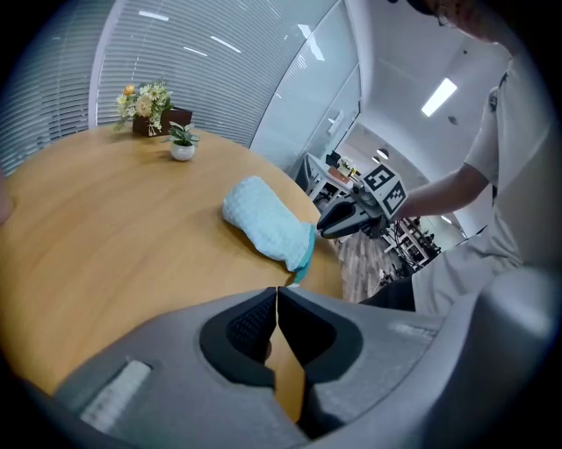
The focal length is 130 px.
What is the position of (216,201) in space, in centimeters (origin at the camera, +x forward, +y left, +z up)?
(24.8, 12.2, 4.3)

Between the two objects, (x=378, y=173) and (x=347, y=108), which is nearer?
(x=378, y=173)

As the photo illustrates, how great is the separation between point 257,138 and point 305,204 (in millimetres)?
1032

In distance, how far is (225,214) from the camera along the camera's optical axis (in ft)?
0.67

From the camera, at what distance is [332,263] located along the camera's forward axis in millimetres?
287

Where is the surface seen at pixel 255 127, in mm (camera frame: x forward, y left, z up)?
(1002, 191, 831)

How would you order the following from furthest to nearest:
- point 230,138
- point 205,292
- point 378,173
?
point 230,138
point 378,173
point 205,292

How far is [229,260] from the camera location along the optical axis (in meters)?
0.18

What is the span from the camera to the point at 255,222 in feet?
0.67

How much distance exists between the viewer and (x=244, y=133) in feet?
3.18

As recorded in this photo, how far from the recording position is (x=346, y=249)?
210.3 centimetres

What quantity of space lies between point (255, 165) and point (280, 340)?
21.11 inches

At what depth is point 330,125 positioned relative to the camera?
2.02 meters

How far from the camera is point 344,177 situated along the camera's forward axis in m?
1.35

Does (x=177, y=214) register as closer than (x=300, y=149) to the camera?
Yes

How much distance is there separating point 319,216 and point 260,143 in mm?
1111

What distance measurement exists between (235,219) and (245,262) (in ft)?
0.22

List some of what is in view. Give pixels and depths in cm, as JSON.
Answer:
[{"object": "pouch", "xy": [262, 224], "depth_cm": 21.0}]
